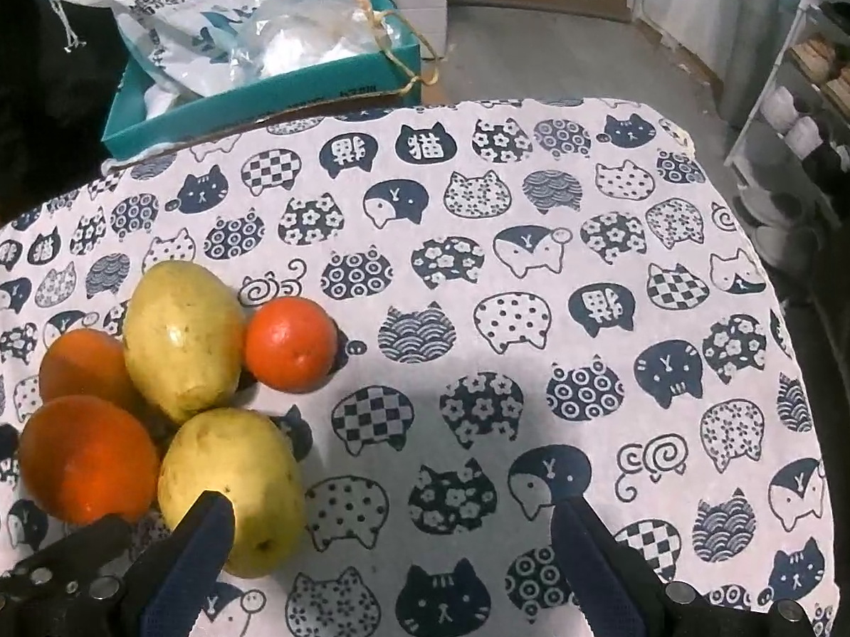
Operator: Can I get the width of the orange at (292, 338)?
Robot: 1.7 inches
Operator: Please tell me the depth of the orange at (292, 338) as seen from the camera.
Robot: 7.7 inches
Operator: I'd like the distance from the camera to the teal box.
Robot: 13.5 inches
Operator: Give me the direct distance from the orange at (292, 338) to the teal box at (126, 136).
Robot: 14.3 inches
